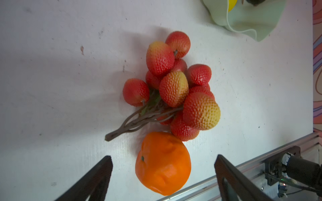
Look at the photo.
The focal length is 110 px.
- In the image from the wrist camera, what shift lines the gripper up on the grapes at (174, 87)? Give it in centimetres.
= 1 right and 4 up
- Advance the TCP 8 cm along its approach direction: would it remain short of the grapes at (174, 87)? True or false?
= false
